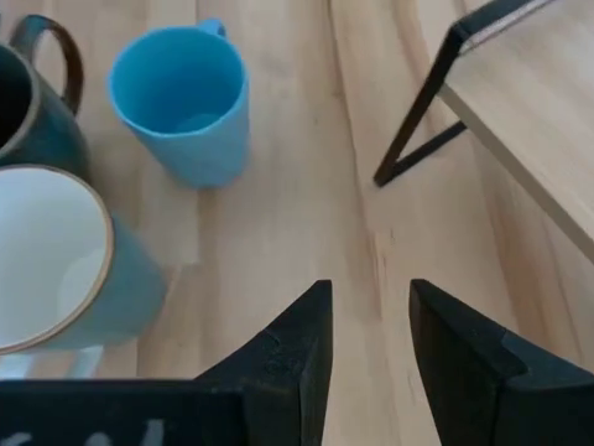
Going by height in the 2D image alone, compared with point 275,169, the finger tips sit lower.
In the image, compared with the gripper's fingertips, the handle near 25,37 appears higher.
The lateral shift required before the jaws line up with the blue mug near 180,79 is 13 cm left.
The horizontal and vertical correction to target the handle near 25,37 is 30 cm left and 9 cm up.
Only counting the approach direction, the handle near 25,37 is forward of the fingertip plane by 30 cm.
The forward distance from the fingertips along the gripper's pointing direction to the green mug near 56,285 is 7 cm.
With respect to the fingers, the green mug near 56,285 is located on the left.
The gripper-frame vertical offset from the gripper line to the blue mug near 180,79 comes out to 5 cm up.
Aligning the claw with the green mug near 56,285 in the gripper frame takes 15 cm left and 4 cm down.
